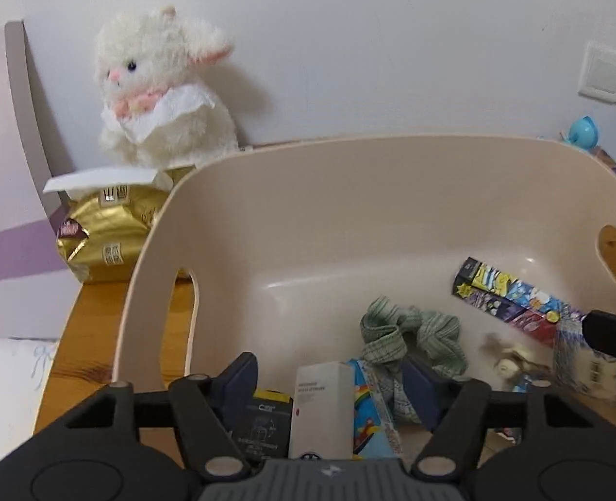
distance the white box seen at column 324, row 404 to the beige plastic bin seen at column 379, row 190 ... 14.8 cm
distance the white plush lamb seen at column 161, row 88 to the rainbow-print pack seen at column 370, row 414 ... 34.1 cm
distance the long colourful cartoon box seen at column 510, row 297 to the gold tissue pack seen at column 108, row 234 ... 34.2 cm
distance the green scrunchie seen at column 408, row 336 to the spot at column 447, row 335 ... 2.5 cm
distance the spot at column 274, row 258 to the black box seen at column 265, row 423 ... 13.5 cm
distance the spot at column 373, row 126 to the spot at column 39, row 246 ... 52.8 cm
